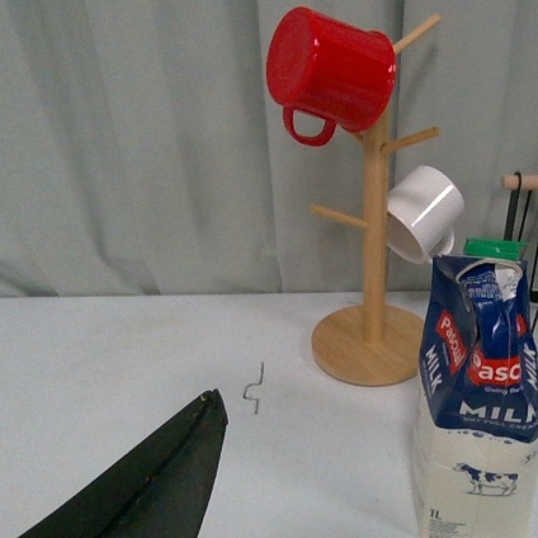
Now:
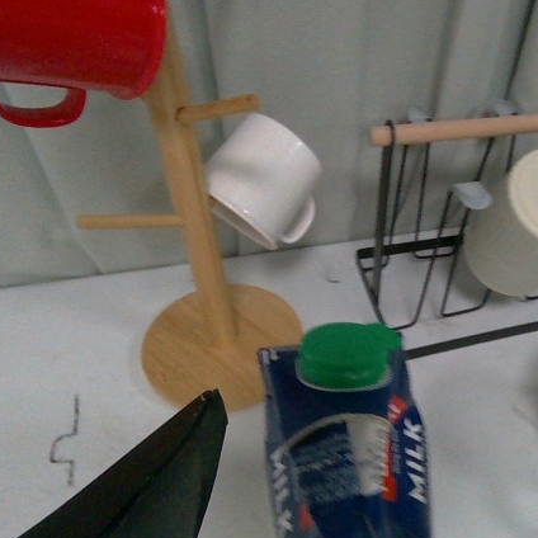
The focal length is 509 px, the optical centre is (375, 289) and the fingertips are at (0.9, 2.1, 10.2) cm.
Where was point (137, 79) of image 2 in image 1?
[367, 119]
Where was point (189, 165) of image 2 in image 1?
[381, 184]
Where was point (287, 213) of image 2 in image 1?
[436, 237]
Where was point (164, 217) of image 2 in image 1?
[357, 220]
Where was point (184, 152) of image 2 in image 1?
[380, 174]
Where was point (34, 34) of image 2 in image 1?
[328, 83]
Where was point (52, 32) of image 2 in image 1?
[336, 83]
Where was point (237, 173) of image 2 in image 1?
[408, 199]
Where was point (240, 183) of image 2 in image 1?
[409, 206]
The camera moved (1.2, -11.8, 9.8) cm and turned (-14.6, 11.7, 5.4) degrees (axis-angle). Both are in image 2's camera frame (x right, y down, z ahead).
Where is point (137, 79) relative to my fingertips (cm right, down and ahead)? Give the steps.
In image 1: (367, 119)
Lens distortion: small
Corrected for the turn = (367, 119) rotated by (14.6, -11.7, -5.4) degrees = (227, -44)
Shift in y = -44 - 79 = -123 px
Pixels from centre = -44 - 289 = -333 px
Depth = (focal length * move down - pixels from centre * move ahead) / shift = (509 * (-11.8) - (-333) * 9.8) / (-123) = (-6006.2 - (-3263.4)) / (-123) = -2742.8 / (-123) = 22.3 cm
Right of the camera ≈ -10.6 cm
Down from the camera ≈ -9.4 cm
From the fingertips = (right, down, depth) - fingertips = (-10.6, -9.4, 22.3) - (0.9, 2.1, 10.2) = (-11.5, -11.5, 12.1) cm
If I closed now, would that point be between the fingertips? no
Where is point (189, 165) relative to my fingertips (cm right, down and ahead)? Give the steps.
In image 1: (381, 184)
Lens distortion: small
Corrected for the turn = (381, 184) rotated by (14.6, -11.7, -5.4) degrees = (253, 39)
Shift in y = 39 - 165 = -126 px
Pixels from centre = 39 - 289 = -250 px
Depth = (focal length * move down - pixels from centre * move ahead) / shift = (509 * (-11.8) - (-250) * 9.8) / (-126) = (-6006.2 - (-2450)) / (-126) = -3556.2 / (-126) = 28.2 cm
Right of the camera = (x - centre x) * depth / focal length = (189 - 375) * 28.2 / 509 = -10.3 cm
Down from the camera = (y - centre y) * depth / focal length = (165 - 289) * 28.2 / 509 = -6.9 cm
From the fingertips = (right, down, depth) - fingertips = (-10.3, -6.9, 28.2) - (0.9, 2.1, 10.2) = (-11.2, -9.0, 18.0) cm
If I closed now, would that point be between the fingertips? no
